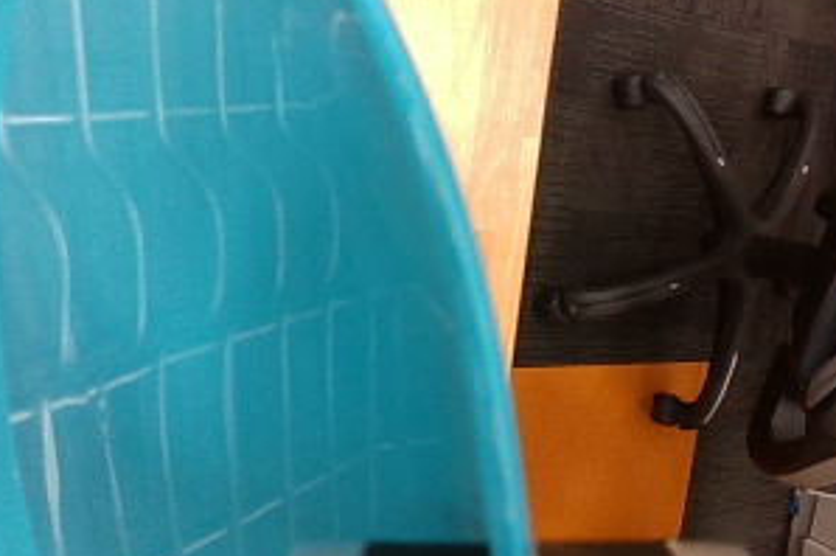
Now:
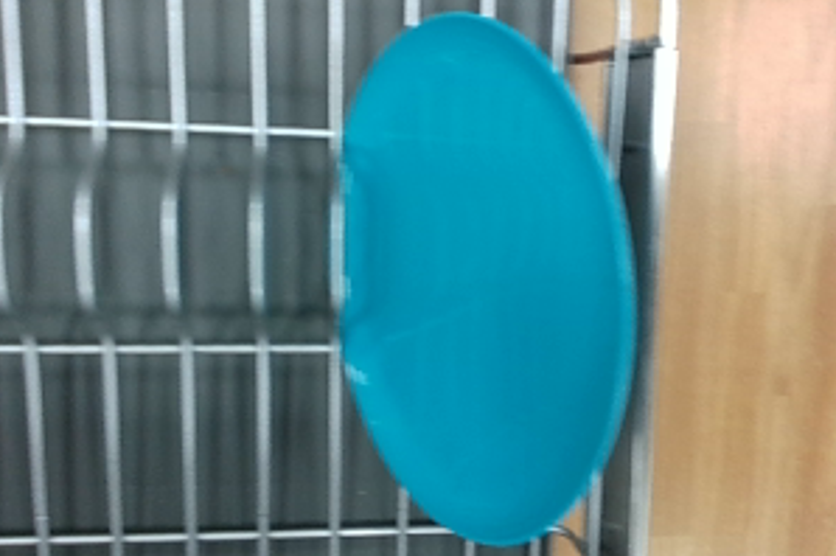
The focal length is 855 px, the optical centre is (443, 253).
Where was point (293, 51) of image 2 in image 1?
out of view
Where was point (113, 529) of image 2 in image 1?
out of view
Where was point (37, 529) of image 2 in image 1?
out of view
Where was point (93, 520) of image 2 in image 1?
out of view
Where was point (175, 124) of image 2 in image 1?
out of view
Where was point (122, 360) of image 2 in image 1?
out of view
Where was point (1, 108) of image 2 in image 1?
out of view
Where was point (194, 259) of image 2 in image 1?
out of view
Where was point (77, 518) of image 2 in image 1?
out of view
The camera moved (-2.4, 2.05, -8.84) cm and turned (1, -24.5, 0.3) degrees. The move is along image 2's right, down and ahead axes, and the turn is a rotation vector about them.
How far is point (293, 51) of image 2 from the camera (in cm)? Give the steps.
Same point in image 1: out of view, so can't triangulate
Depth by eye ≈ 36.5 cm
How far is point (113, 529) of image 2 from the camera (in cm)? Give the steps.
Same point in image 1: out of view, so can't triangulate
Depth by eye ≈ 36.5 cm
